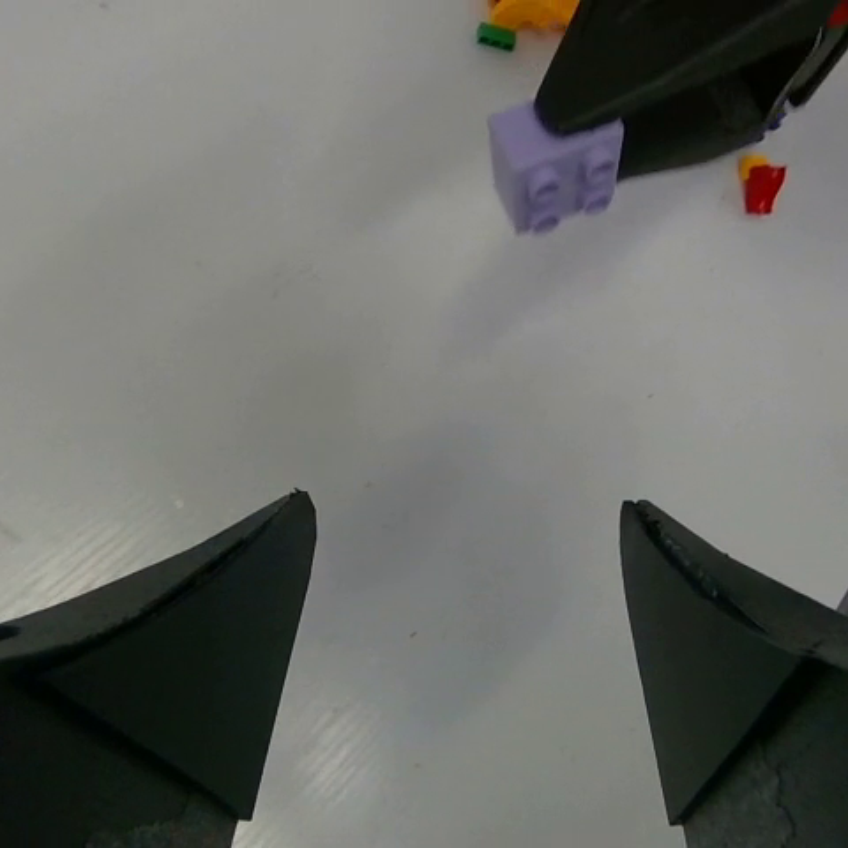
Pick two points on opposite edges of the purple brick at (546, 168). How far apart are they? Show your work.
Real size ≈ 3.4 cm
Edge pixels: (493, 168), (617, 168)
Apparent size = 617 - 493 = 124 px
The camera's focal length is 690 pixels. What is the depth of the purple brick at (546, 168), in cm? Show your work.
Depth = focal length × real size / apparent size = 690 × 3.4 / 124 = 18.9 cm
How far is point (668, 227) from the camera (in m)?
0.46
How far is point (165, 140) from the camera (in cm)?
34.7
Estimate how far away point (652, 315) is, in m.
0.44
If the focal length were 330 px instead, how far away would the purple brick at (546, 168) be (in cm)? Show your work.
Depth = focal length × real size / apparent size = 330 × 3.4 / 124 = 9.0 cm
